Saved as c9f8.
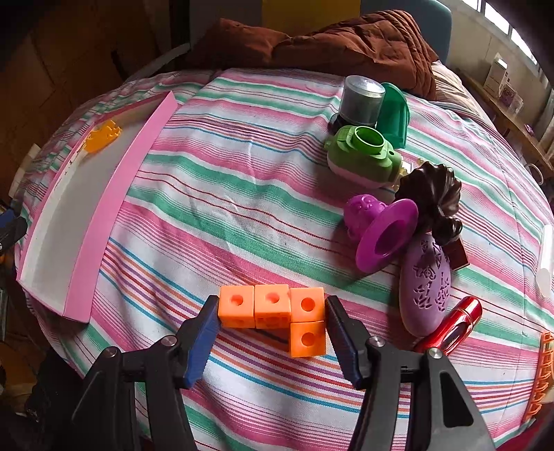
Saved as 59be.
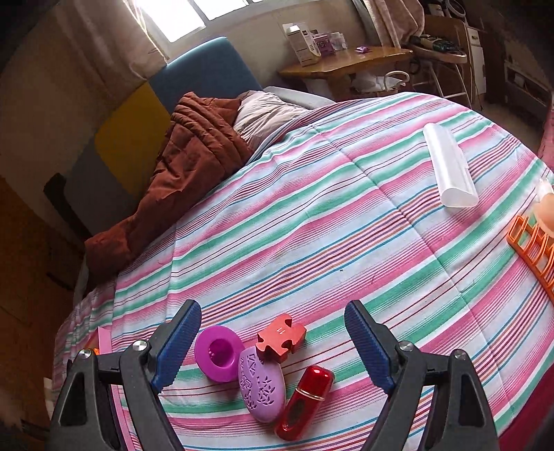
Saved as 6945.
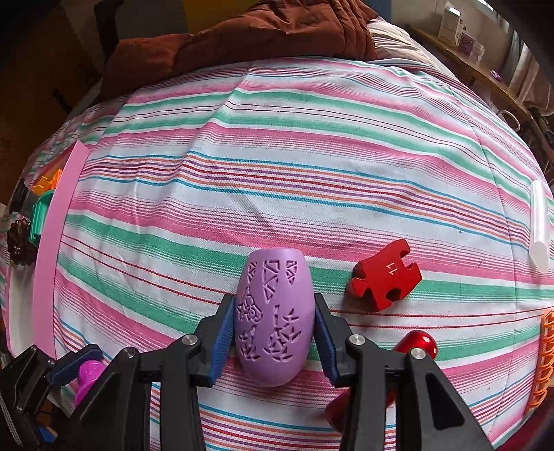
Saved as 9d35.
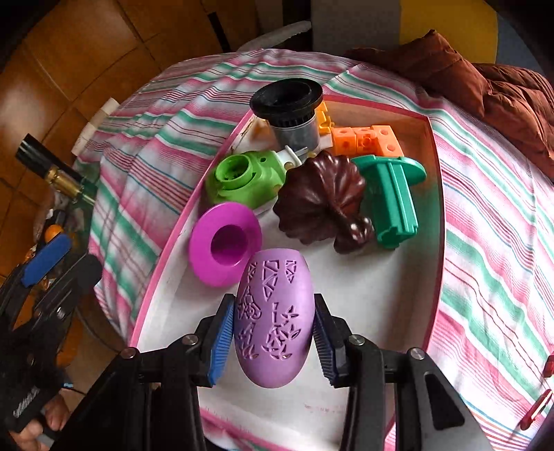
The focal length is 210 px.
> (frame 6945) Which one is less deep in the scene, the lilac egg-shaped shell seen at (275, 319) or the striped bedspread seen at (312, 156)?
The lilac egg-shaped shell.
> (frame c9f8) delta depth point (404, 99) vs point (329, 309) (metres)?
0.049m.
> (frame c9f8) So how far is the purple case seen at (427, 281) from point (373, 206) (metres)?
0.062m.
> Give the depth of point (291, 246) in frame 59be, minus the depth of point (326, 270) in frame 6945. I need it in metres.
0.118m.
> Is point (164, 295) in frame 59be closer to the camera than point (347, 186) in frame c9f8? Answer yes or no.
No.
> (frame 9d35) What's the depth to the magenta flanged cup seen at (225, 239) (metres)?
0.144m.
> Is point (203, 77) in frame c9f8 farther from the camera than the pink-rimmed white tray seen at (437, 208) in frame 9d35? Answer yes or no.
Yes.
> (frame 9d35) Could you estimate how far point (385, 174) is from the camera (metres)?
0.123m.
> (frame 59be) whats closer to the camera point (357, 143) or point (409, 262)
Point (409, 262).
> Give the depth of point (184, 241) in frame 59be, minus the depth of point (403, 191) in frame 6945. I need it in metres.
0.209m.
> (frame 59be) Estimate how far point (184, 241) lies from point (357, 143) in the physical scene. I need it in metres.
0.334m.
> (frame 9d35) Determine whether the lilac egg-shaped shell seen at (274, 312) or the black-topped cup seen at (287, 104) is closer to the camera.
The lilac egg-shaped shell.
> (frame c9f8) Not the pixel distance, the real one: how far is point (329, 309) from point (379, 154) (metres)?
0.126m.
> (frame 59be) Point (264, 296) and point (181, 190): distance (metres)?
0.272m.
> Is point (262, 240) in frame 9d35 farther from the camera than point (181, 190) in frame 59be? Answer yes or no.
No.
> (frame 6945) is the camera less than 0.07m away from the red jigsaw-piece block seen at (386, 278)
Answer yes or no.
No.
